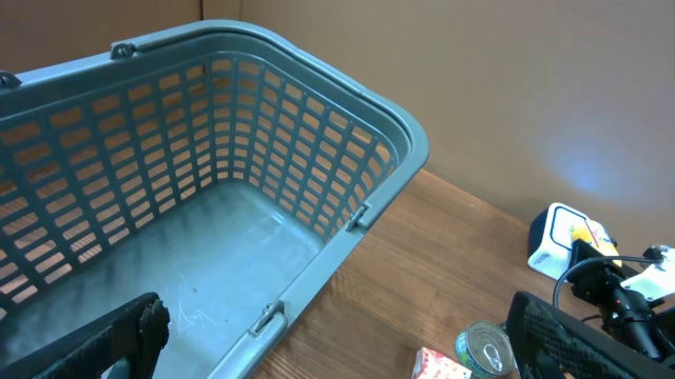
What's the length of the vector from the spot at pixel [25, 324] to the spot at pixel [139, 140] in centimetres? 23.2 centimeters
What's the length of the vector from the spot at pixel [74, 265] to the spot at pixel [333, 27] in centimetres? 59.3 centimeters
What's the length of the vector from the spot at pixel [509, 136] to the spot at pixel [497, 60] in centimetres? 15.1 centimeters
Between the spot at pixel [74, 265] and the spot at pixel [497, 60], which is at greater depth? the spot at pixel [497, 60]
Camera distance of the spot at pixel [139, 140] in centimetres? 38.6 centimeters
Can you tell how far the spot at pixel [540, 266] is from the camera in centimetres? 64.3 centimeters
